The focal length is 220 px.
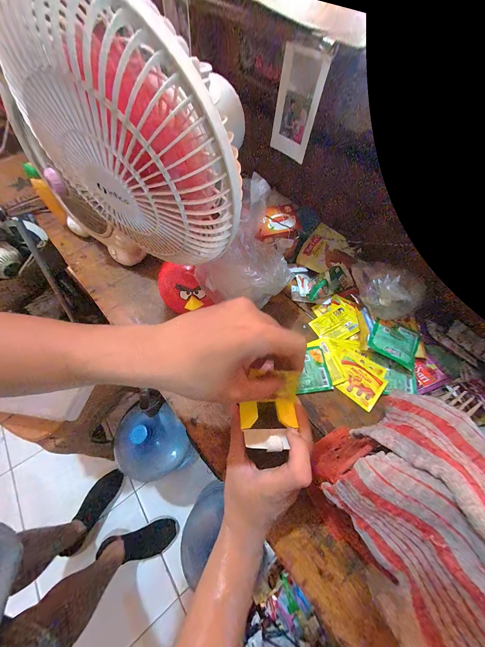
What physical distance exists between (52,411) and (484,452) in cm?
79.4

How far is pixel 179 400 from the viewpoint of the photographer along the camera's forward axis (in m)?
0.337

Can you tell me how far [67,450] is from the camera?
657 millimetres

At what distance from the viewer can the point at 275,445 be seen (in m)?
0.217

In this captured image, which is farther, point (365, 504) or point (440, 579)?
point (365, 504)

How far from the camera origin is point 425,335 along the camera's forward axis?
380 mm

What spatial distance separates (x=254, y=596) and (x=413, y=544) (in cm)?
100.9

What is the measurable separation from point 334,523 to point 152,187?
409 millimetres

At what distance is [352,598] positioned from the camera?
0.243 meters

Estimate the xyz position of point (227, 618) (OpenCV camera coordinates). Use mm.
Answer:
(-14, 276, 205)

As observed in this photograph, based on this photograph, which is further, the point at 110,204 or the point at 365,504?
the point at 110,204

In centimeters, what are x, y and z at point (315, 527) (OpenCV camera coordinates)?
(8.9, 25.1, 27.0)

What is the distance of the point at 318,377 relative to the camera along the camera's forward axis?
1.156ft

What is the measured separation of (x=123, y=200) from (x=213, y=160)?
0.328ft

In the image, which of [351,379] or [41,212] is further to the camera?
[41,212]

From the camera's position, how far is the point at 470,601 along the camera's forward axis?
0.106m

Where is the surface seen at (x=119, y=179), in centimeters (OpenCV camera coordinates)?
(-10.0, -11.8, 18.0)

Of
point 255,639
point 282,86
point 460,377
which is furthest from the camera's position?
point 255,639

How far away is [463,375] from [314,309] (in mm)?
255

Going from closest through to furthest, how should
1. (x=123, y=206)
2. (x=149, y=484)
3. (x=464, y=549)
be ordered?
(x=464, y=549)
(x=123, y=206)
(x=149, y=484)

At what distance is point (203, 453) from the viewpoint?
304 millimetres

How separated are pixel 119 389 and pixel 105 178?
2.183 ft

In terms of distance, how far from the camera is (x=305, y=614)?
0.748 metres
